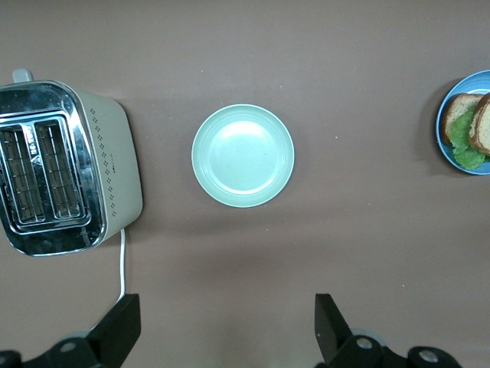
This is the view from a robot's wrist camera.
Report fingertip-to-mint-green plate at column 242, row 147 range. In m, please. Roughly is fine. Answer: Approximately 0.44 meters
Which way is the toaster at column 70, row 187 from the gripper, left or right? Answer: Left
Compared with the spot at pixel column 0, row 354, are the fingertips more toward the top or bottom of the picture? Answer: Top
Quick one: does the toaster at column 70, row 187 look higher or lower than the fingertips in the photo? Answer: Higher
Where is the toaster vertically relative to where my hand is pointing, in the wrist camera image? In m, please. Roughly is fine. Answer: 0.04 meters up
